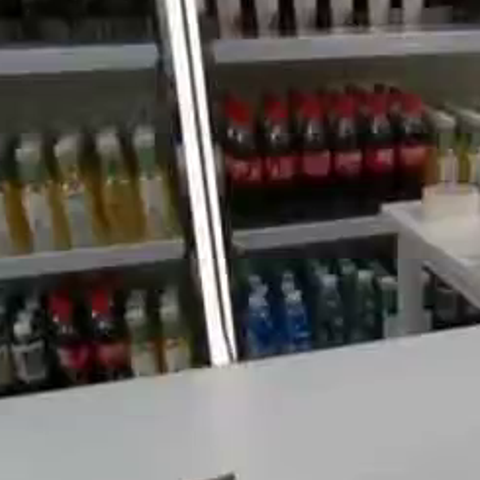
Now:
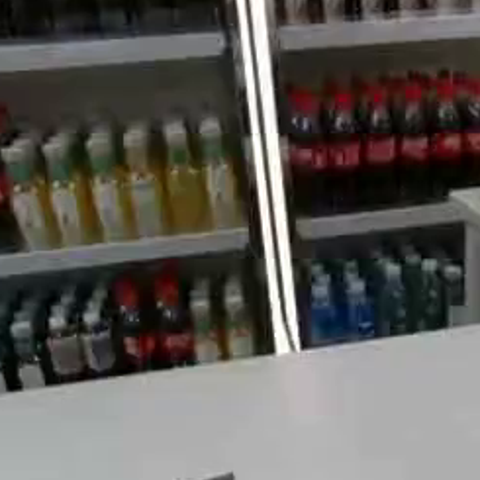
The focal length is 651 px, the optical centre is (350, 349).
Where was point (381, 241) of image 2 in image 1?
[316, 253]
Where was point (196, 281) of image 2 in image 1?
[131, 291]
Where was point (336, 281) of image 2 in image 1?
[272, 292]
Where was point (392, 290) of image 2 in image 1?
[329, 301]
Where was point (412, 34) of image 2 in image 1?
[347, 50]
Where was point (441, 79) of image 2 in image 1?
[376, 94]
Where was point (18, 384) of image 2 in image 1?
out of view
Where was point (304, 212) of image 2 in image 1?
[240, 224]
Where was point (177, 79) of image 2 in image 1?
[111, 88]
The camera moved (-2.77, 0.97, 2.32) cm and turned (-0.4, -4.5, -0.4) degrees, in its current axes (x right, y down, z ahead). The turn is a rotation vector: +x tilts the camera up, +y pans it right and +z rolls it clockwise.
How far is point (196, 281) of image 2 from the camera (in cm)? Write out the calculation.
Same point in image 1: (131, 291)
Lens distortion: small
With the camera's turn undone = (131, 291) rotated by (0.4, 4.5, 0.4) degrees = (187, 286)
Shift in x = 187 - 196 = -9 px, too small to triangulate
Depth by eye ~ 144.1 cm
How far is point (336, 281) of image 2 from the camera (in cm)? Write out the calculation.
Same point in image 1: (272, 292)
Lens distortion: small
With the camera's turn undone = (272, 292) rotated by (0.4, 4.5, 0.4) degrees = (324, 287)
Shift in x = 324 - 336 = -12 px
Pixels from centre = 324 - 350 = -26 px
Depth = (focal length * move right - pixels from centre * move ahead) / shift = (651 * (-2.77) - (-26) * 2.32) / (-12) = (-1803.27 - (-60.32)) / (-12) = -1742.95 / (-12) = 145.2 cm
